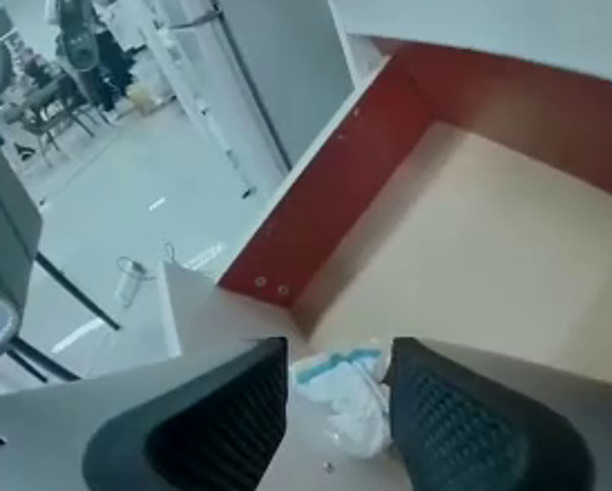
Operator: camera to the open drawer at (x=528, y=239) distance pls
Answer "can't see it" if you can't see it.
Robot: That's 21.9 cm.
